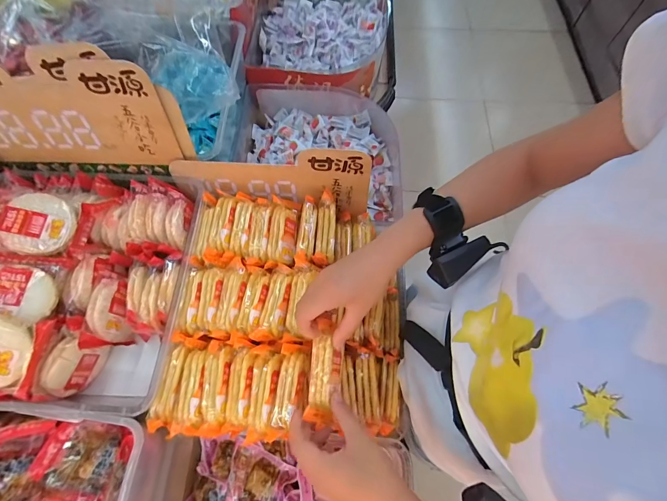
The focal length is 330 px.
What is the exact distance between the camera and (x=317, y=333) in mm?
354

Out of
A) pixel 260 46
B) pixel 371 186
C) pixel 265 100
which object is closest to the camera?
pixel 371 186

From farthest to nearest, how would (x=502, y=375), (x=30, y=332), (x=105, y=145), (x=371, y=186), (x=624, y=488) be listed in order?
1. (x=371, y=186)
2. (x=105, y=145)
3. (x=30, y=332)
4. (x=502, y=375)
5. (x=624, y=488)

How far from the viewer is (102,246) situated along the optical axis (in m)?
0.447

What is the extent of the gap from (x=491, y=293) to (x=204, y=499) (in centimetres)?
44.1

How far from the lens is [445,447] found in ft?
1.233

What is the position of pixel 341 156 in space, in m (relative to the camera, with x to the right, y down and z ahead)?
(0.011, -0.119, 0.421)

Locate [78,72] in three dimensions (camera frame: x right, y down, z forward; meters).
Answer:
(-0.284, -0.198, 0.370)

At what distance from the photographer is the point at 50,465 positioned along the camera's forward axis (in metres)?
0.353

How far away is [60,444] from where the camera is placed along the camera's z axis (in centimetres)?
36.4

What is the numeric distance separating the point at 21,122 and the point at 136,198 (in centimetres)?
16.8

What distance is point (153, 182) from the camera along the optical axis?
1.441 feet

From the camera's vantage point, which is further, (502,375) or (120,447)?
(120,447)

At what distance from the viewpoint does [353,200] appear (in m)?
0.484

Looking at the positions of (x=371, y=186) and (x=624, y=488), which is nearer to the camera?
(x=624, y=488)

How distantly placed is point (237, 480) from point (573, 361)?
16.44 inches

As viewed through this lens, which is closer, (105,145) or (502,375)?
(502,375)

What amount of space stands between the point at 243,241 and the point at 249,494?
1.040ft

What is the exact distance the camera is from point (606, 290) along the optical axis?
17.6 centimetres

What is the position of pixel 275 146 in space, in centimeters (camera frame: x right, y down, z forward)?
(-11.5, -20.4, 65.3)

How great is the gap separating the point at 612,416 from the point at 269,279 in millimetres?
344

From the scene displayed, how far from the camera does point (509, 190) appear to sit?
0.355 meters

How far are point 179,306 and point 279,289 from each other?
0.399 feet
